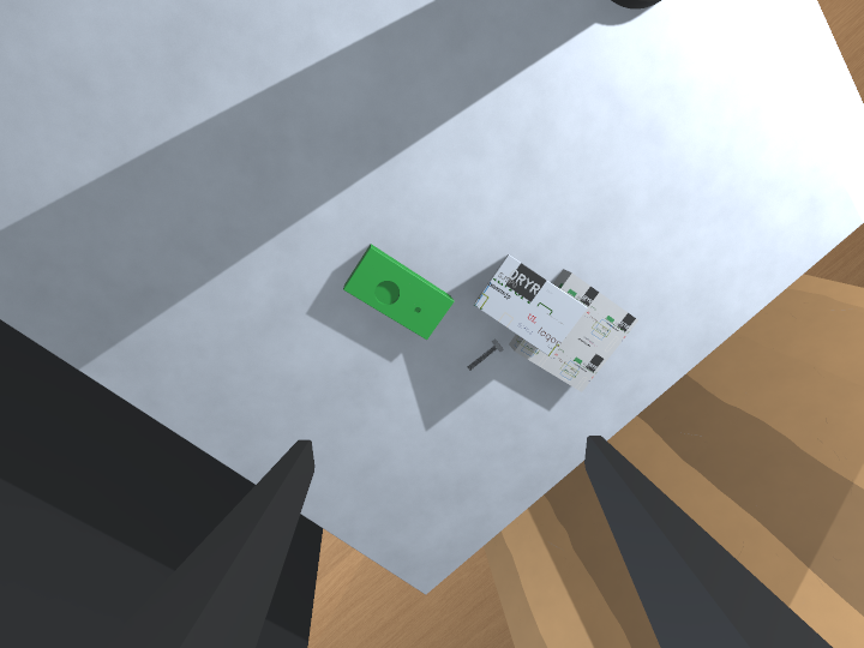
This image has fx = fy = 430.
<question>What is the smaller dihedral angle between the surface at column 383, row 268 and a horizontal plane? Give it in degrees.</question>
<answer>0°.</answer>
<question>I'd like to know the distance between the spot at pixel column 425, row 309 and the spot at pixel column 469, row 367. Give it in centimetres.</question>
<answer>8.4 centimetres.</answer>
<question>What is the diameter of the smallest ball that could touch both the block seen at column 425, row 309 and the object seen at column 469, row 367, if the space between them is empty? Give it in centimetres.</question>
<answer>5.6 centimetres.</answer>
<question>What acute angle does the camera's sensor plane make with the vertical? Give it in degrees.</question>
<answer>70°.</answer>
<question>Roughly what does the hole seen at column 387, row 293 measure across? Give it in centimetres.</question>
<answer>2.3 centimetres.</answer>
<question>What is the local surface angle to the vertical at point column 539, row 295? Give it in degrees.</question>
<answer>71°.</answer>
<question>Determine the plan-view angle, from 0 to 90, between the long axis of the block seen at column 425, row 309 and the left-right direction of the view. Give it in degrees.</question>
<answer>35°.</answer>
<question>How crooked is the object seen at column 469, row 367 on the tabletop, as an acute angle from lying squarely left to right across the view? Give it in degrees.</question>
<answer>39°.</answer>
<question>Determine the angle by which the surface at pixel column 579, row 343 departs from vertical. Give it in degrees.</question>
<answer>90°.</answer>
